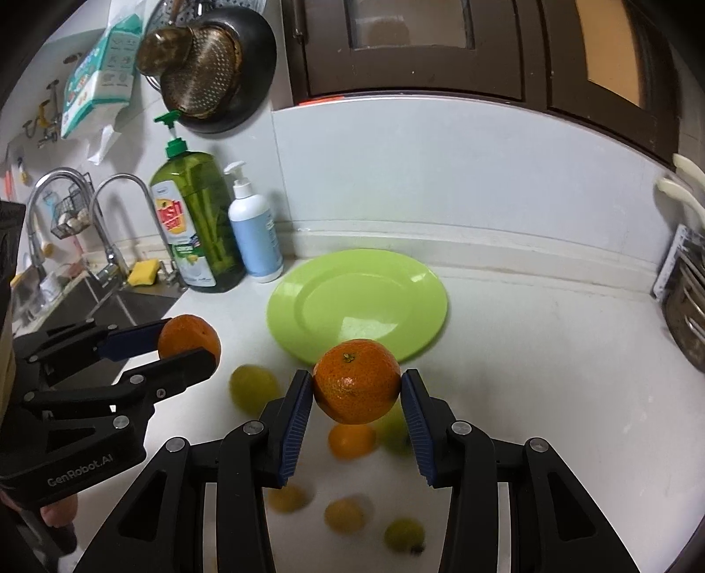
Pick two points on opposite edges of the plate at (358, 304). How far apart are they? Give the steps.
Real size ≈ 22.4 cm
Edges: (266, 309), (448, 303)
Size in pixels = √((448 - 266)² + (309 - 303)²) = 182 px
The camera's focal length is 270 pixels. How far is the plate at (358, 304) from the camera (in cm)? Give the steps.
Depth = focal length × real size / size in pixels = 270 × 22.4 / 182 = 33.2 cm
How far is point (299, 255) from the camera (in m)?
0.46
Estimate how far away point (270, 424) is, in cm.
8.3
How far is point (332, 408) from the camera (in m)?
0.11
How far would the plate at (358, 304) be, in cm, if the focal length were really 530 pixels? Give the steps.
Depth = focal length × real size / size in pixels = 530 × 22.4 / 182 = 65.2 cm
